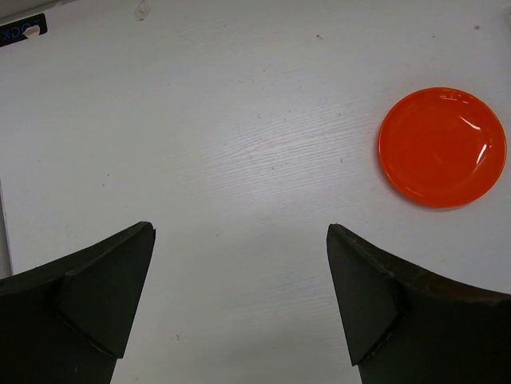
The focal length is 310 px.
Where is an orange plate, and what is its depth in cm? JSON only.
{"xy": [442, 139], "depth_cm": 39.5}
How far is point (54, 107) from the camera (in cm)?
46.5
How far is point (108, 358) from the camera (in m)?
0.106
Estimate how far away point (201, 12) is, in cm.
45.3
